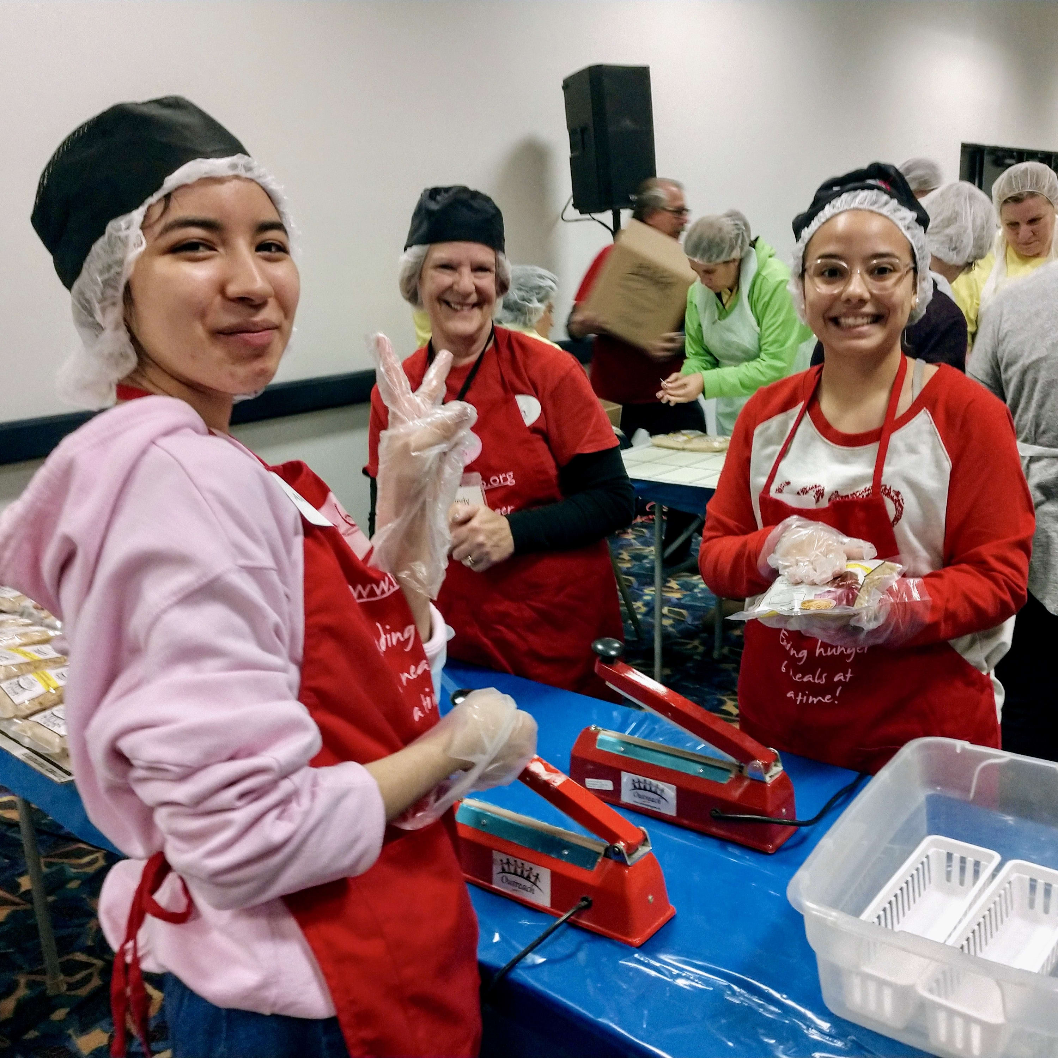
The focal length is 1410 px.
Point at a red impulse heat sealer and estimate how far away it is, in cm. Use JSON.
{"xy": [683, 768], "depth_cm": 154.0}
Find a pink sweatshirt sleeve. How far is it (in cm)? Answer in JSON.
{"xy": [217, 690], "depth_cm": 101.7}
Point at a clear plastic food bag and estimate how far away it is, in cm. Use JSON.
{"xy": [846, 605], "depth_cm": 156.1}
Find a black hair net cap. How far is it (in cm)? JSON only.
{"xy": [119, 171], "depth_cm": 114.4}
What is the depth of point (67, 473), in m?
1.053
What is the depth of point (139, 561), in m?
1.020
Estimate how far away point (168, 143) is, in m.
1.146
